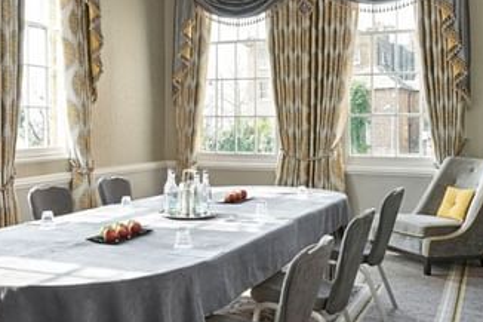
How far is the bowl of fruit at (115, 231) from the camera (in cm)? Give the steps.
Endpoints: (88, 240), (147, 227)
Physical span ≈ 26.4 cm
Span in pixels = √((147 - 88)² + (240 - 227)²) = 60 px
Focal length ≈ 680 px
Distance from the camera = focal length · physical span / span in pixels = 680 · 26.4 / 60 = 299.2 cm
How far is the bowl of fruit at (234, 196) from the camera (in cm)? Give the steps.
Endpoints: (222, 201), (248, 195)
Physical span ≈ 17.2 cm
Span in pixels = √((248 - 222)² + (201 - 195)²) = 27 px
Distance from the camera = focal length · physical span / span in pixels = 680 · 17.2 / 27 = 433.2 cm
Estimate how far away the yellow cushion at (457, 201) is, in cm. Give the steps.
Endpoints: (462, 187), (449, 219)
Physical span ≈ 29.8 cm
Span in pixels = √((462 - 449)² + (219 - 187)²) = 35 px
Distance from the camera = focal length · physical span / span in pixels = 680 · 29.8 / 35 = 579.0 cm
